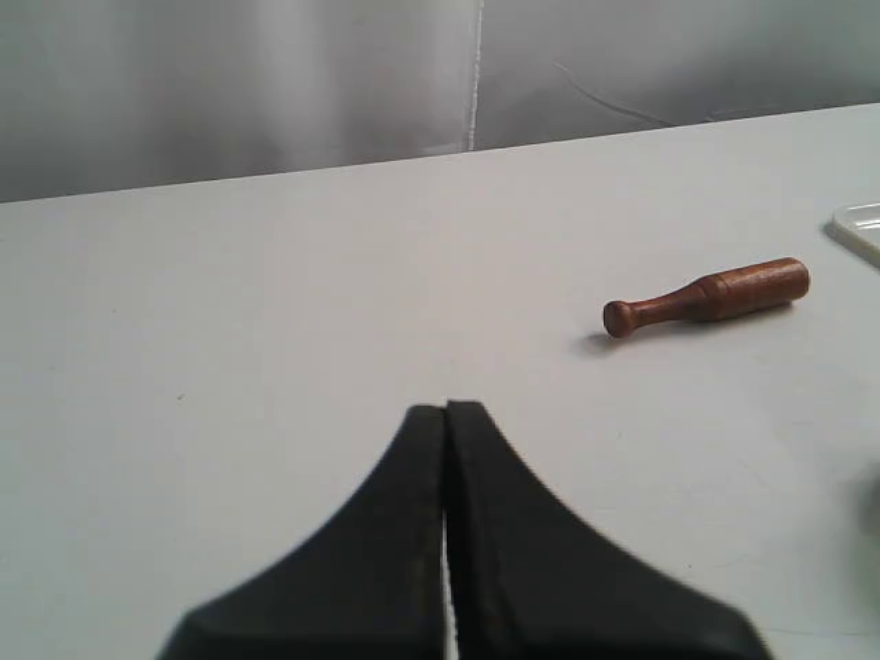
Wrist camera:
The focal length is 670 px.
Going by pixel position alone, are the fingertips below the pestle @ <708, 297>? yes
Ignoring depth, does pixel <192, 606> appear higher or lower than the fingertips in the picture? lower
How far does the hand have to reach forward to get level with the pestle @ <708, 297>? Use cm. 28.1
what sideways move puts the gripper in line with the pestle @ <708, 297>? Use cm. right: 16.1
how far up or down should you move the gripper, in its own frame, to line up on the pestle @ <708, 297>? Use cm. down: 7.0
